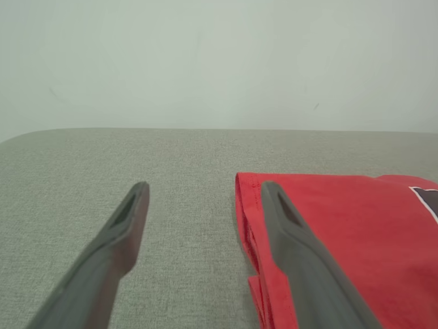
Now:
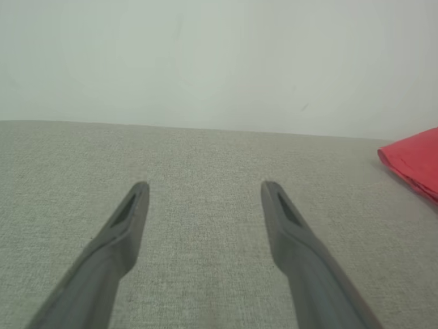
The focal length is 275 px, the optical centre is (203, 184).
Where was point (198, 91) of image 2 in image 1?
[219, 97]
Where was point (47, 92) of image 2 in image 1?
[89, 104]
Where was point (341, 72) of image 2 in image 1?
[351, 73]
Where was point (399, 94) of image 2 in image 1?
[408, 90]
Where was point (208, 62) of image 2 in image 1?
[228, 71]
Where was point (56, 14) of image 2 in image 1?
[97, 37]
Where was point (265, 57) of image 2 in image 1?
[279, 64]
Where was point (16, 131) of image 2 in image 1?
[71, 136]
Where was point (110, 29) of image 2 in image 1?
[142, 47]
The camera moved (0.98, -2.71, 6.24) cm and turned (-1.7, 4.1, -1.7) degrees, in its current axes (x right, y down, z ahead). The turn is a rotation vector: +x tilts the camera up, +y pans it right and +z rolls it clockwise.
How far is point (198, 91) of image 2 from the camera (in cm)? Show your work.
Match in image 1: (219, 97)
Lens distortion: small
Without the rotation = (219, 97) rotated by (1.7, -4.1, 1.7) degrees = (202, 88)
Shift in x = 202 − 198 = 4 px, too small to triangulate
Depth by eye ≈ 55.3 cm
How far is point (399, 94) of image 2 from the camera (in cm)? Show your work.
Match in image 1: (408, 90)
Lens distortion: too large to triangulate
Depth by eye ≈ 58.3 cm
